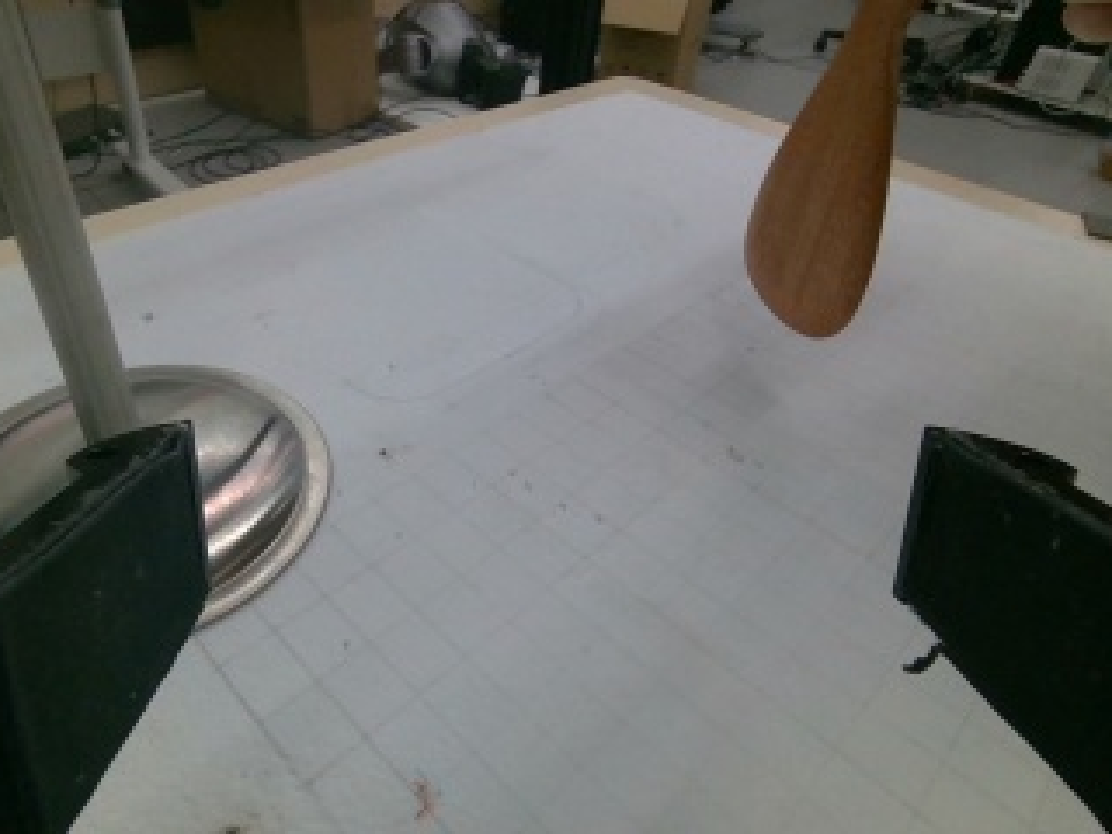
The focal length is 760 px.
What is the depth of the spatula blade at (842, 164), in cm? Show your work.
Physical span ≈ 4.1 cm
Edge pixels: (777, 154), (887, 172)
Span in pixels = √((887 - 777)² + (172 - 154)²) = 111 px
Depth = focal length · physical span / span in pixels = 760 · 4.1 / 111 = 28.1 cm
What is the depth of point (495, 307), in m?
0.397
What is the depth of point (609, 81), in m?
0.740
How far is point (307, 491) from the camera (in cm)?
28.1
